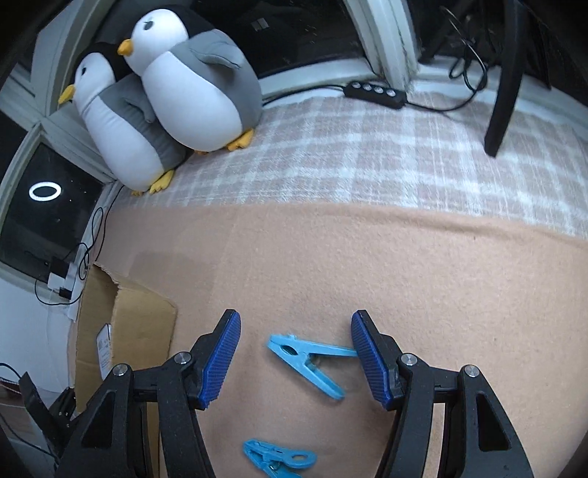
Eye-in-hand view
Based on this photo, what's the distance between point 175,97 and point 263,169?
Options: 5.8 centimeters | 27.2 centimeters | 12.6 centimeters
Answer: 12.6 centimeters
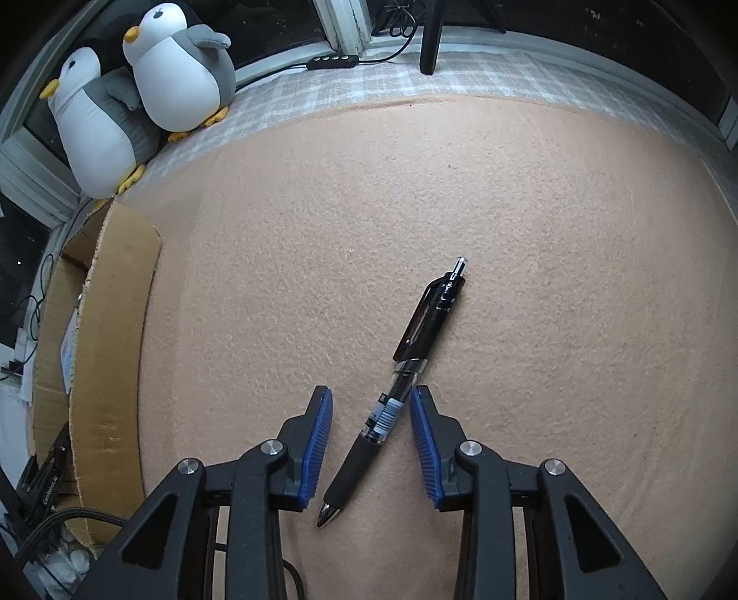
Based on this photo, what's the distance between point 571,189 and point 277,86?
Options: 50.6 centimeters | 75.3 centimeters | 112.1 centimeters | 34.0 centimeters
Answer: 34.0 centimeters
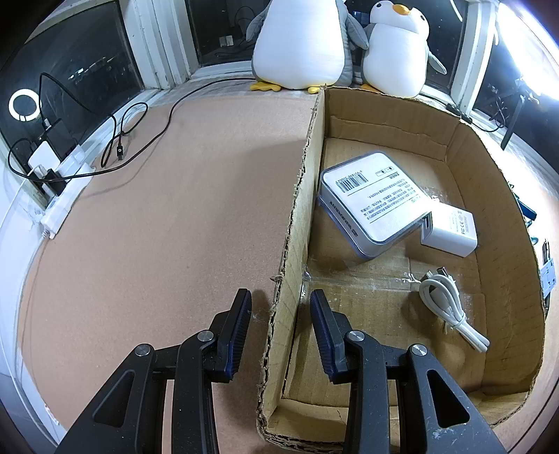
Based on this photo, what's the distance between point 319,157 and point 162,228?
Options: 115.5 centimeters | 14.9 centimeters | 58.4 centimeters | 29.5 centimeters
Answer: 14.9 centimeters
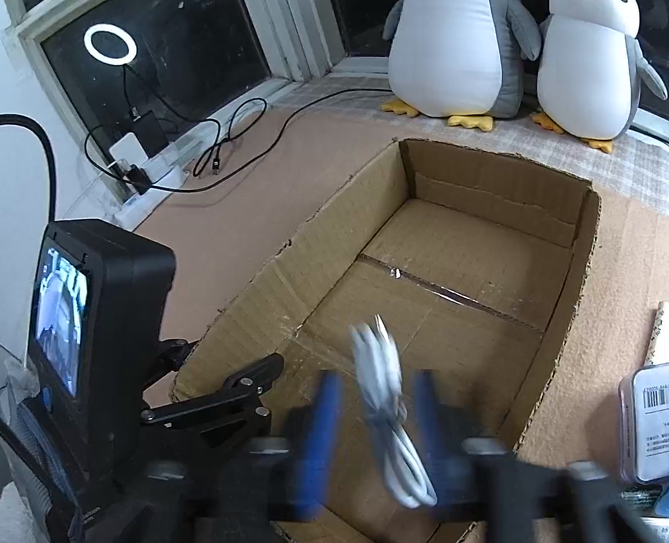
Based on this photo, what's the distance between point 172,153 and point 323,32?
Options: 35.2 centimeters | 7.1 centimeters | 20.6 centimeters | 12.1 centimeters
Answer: 35.2 centimeters
